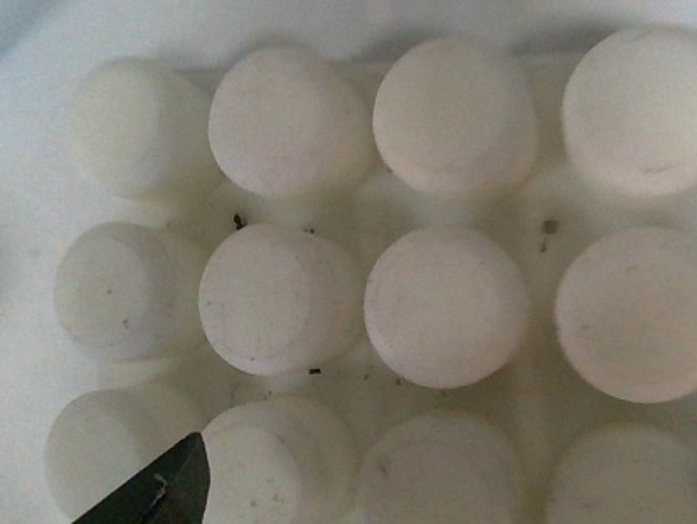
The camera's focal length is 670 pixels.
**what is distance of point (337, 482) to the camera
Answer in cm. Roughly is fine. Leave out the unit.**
12

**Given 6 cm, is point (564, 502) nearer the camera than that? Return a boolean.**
False

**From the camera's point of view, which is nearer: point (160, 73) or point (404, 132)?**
point (404, 132)

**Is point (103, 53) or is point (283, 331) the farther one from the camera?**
point (103, 53)

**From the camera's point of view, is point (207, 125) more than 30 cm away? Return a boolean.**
False

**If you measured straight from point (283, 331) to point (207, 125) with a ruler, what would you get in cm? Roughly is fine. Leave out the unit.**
5

